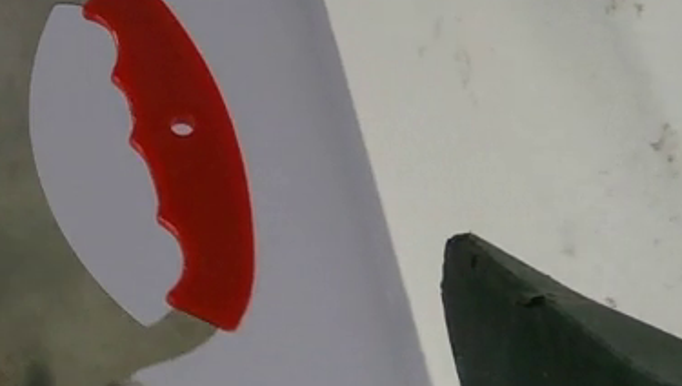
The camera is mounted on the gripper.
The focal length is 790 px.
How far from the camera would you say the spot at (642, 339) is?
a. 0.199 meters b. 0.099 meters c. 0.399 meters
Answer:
b. 0.099 meters
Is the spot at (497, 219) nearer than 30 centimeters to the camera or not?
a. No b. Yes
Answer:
a. No
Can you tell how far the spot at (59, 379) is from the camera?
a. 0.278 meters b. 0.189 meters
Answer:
b. 0.189 meters
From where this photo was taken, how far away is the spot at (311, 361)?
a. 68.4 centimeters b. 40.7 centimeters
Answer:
a. 68.4 centimeters
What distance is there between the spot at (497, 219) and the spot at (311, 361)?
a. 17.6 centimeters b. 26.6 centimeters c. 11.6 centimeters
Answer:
b. 26.6 centimeters
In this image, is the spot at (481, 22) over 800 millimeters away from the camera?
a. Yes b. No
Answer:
b. No
